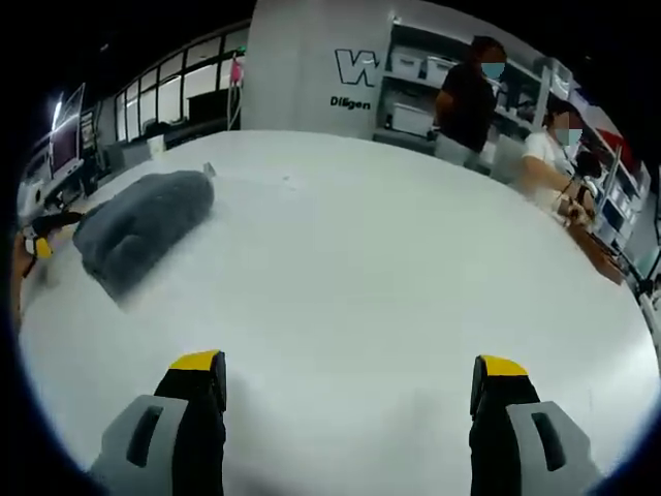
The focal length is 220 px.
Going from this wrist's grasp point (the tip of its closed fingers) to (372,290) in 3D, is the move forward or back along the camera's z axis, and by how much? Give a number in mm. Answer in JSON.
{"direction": "forward", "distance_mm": 61}

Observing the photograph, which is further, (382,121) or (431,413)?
(382,121)

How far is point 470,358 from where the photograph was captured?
0.469 feet

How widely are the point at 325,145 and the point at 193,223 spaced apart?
0.545 meters

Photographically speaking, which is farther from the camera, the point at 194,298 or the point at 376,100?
the point at 376,100

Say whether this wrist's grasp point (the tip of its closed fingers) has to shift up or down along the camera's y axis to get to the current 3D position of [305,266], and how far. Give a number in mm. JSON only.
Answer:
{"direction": "up", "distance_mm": 48}

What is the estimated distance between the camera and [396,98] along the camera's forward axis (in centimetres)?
187.6

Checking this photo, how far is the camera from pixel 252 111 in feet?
6.738

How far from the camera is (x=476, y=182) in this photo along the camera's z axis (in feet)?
1.990

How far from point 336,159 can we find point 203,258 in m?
0.419

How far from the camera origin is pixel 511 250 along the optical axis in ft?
0.948

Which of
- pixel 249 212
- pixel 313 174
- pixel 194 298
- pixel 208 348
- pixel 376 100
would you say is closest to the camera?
pixel 208 348

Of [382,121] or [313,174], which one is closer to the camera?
[313,174]

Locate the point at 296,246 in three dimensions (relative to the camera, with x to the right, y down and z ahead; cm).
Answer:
(-4.7, -1.2, 22.3)

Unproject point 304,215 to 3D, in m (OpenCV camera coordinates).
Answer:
(-0.050, -0.055, 0.276)

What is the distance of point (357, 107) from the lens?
80.73 inches

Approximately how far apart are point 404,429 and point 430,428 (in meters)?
0.018

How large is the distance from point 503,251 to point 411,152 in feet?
2.063

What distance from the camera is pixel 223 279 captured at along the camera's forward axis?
17.4 centimetres

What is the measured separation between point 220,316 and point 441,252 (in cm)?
24.6

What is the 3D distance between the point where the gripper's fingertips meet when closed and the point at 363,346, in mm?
20

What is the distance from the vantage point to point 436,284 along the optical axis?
0.206m

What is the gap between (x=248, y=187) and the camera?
32.9 centimetres

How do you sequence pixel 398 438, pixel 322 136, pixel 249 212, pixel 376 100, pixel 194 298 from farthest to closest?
pixel 376 100 → pixel 322 136 → pixel 249 212 → pixel 194 298 → pixel 398 438

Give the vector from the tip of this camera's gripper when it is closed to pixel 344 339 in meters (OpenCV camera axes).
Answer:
(-0.010, 0.002, 0.021)

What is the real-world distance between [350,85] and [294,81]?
647 mm

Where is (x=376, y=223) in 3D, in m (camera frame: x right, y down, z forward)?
(0.044, -0.045, 0.280)
